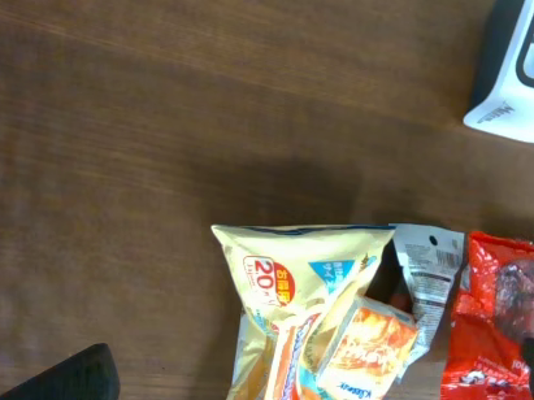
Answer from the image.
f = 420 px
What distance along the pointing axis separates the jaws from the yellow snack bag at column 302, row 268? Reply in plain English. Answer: The yellow snack bag at column 302, row 268 lies ahead of the gripper tips, along the gripper axis, by 17.0 centimetres.
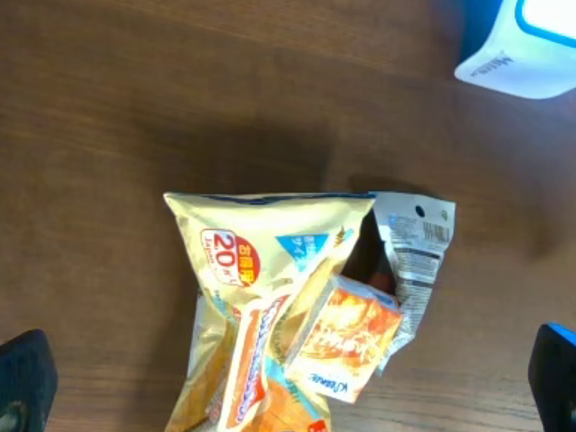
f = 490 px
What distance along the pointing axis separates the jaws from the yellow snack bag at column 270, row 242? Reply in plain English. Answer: The yellow snack bag at column 270, row 242 lies ahead of the gripper tips, along the gripper axis, by 17.0 centimetres.
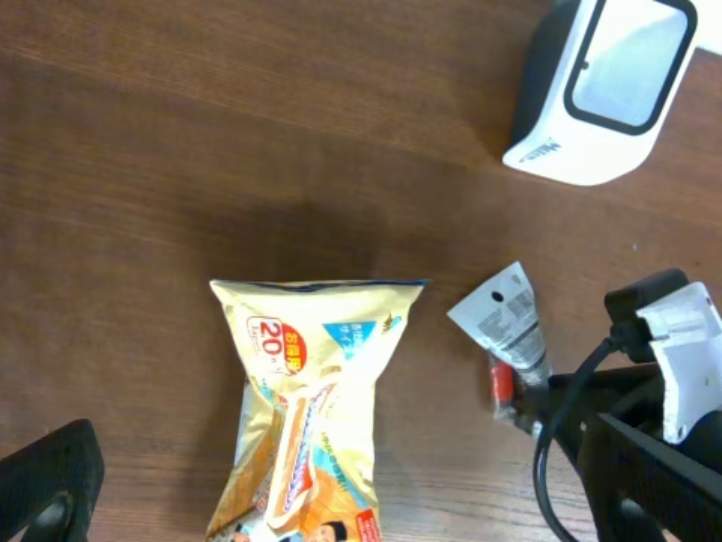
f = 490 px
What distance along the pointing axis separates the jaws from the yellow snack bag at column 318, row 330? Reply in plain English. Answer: The yellow snack bag at column 318, row 330 lies ahead of the gripper tips, along the gripper axis, by 17.0 centimetres.
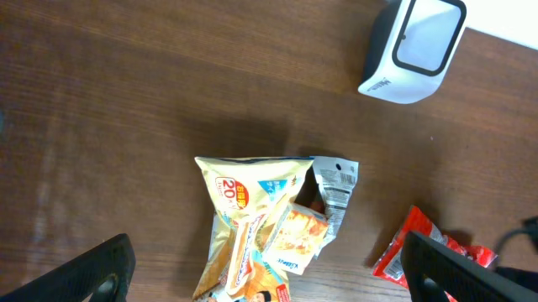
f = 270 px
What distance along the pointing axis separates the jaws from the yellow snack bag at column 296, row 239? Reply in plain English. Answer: The yellow snack bag at column 296, row 239 lies ahead of the gripper tips, along the gripper axis, by 16.3 centimetres.
